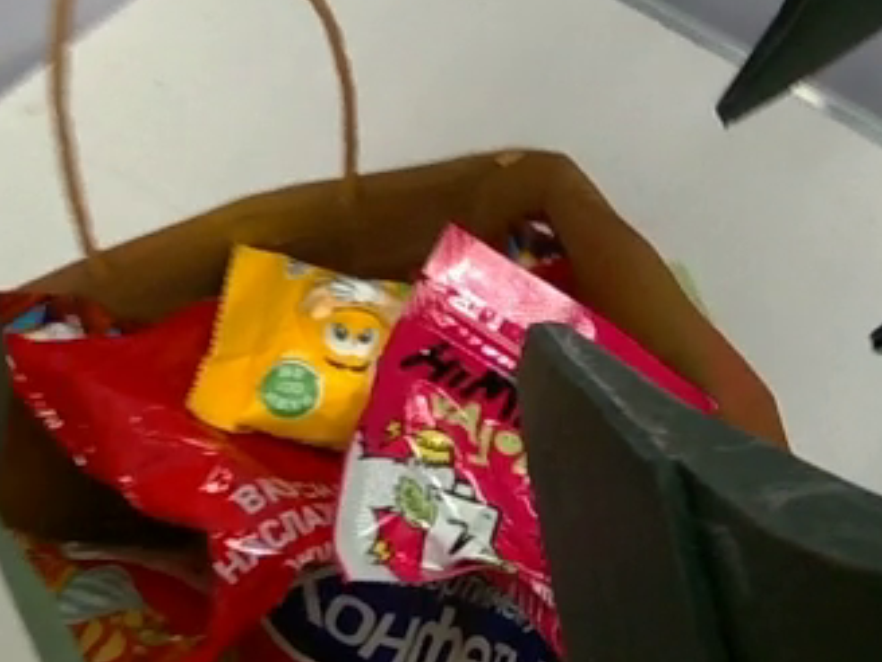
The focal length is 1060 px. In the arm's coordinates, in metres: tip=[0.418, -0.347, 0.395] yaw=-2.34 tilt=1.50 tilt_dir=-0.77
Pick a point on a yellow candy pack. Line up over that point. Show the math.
Yellow candy pack: at (299, 335)
Spot straight below the gripper: (263, 579)
Gap right in the picture ≈ 0.008 m
Gap up in the picture ≈ 0.068 m
Picture right, in the arm's axes = (cos(yaw), sin(yaw)) = (cos(-2.34), sin(-2.34)) = (-0.696, -0.718)
Picture up, in the arm's axes = (-sin(yaw), cos(yaw)) = (0.718, -0.696)
Move = gap right · picture right + gap up · picture up = 0.008 · (-0.696, -0.718) + 0.068 · (0.718, -0.696) = (0.043, -0.053) m
Target = tip + move = (0.418, -0.347) + (0.043, -0.053) = (0.461, -0.400) m
Length of the move = √(0.043² + (-0.053)²) = 0.068 m
Already lined up (within 0.02 m)? 0.068 ≥ 0.02, so no
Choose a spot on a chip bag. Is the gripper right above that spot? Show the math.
Chip bag: at (436, 504)
Spot straight below the gripper: (263, 579)
Gap right in the picture ≈ 0.042 m
Gap up in the picture ≈ 0.020 m
Picture right, in the arm's axes = (cos(yaw), sin(yaw)) = (cos(-2.34), sin(-2.34)) = (-0.696, -0.718)
Picture up, in the arm's axes = (-sin(yaw), cos(yaw)) = (0.718, -0.696)
Move = gap right · picture right + gap up · picture up = 0.042 · (-0.696, -0.718) + 0.020 · (0.718, -0.696) = (-0.015, -0.044) m
Target = tip + move = (0.418, -0.347) + (-0.015, -0.044) = (0.403, -0.391) m
Length of the move = √((-0.015)² + (-0.044)²) = 0.046 m
Lined up (within 0.02 m)? 0.046 ≥ 0.02, so no
